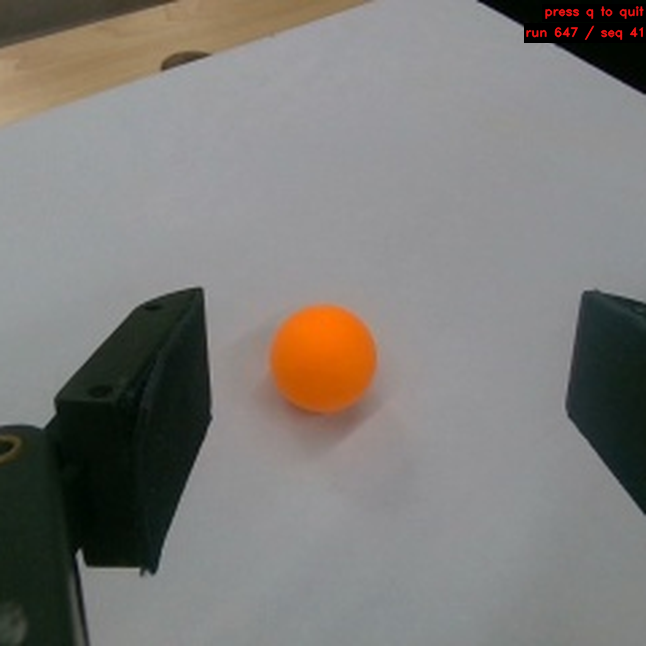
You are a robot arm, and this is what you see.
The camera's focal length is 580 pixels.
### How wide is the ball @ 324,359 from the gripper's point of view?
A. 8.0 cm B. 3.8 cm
B. 3.8 cm

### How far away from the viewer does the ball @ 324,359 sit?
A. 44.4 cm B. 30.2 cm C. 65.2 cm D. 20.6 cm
D. 20.6 cm

